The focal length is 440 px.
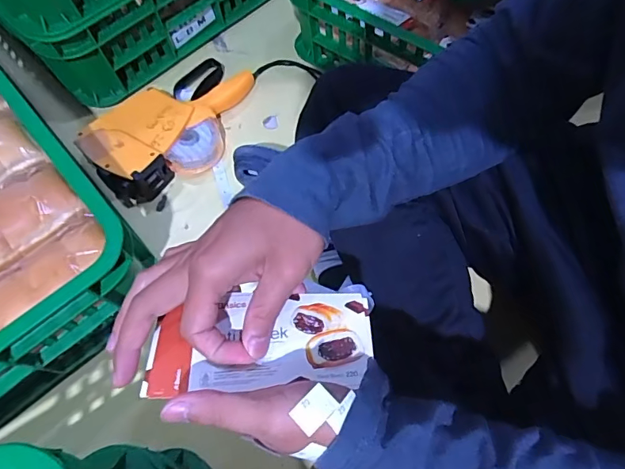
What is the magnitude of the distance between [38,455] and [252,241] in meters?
0.167

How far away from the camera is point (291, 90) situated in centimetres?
72.2

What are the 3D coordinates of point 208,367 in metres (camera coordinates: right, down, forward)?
(-0.064, 0.082, 0.281)

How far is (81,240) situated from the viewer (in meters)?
0.536

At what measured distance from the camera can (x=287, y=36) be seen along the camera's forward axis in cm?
81.7

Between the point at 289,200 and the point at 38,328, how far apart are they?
0.329 m

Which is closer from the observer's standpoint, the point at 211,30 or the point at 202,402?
the point at 202,402

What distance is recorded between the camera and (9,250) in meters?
0.553

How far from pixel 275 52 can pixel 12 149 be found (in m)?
0.429

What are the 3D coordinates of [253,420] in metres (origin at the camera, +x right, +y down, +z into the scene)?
(-0.030, 0.096, 0.233)

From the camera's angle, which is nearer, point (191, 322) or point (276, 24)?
point (191, 322)

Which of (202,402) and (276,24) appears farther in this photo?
(276,24)

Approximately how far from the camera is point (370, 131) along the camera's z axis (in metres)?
0.299

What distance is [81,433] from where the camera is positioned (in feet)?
1.717

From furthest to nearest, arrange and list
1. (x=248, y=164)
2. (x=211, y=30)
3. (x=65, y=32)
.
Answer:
1. (x=211, y=30)
2. (x=65, y=32)
3. (x=248, y=164)

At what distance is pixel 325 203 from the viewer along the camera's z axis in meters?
0.280

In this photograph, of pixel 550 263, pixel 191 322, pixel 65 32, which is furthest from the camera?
pixel 65 32

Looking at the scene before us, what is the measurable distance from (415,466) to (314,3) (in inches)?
23.57

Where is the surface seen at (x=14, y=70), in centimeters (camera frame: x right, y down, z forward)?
(-48.6, -27.0, 77.2)

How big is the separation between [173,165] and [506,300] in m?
0.478

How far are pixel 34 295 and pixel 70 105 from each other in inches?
13.70

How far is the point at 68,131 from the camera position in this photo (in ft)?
2.392

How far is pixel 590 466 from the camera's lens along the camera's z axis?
0.810 ft
